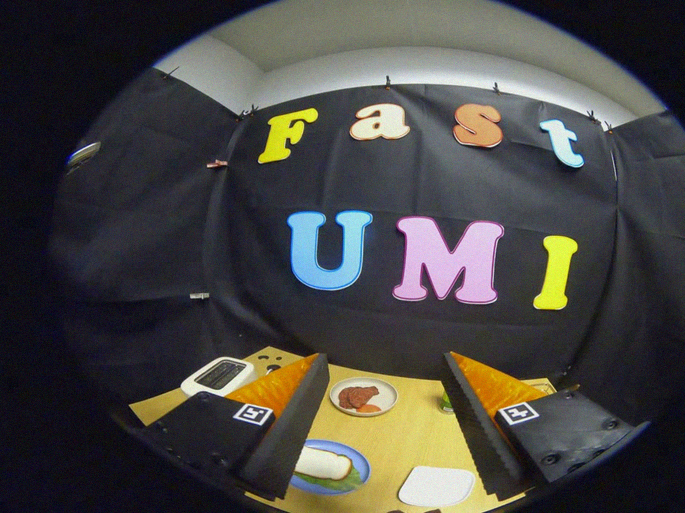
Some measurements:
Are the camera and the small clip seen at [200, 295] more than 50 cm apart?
Yes
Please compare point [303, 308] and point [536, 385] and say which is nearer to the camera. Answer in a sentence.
Point [536, 385] is in front.
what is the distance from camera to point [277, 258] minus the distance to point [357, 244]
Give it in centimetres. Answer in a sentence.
The gap is 14.0 cm.
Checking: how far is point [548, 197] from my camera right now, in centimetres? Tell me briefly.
Somewhere near 55.9 cm.
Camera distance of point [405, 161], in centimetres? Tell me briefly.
Approximately 76.7 cm.
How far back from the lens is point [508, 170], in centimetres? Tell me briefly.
62.4 cm from the camera.
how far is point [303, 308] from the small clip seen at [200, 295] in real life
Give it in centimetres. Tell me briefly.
approx 58.0 cm
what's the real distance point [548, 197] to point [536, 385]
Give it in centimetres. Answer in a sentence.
I get 75.7 cm.
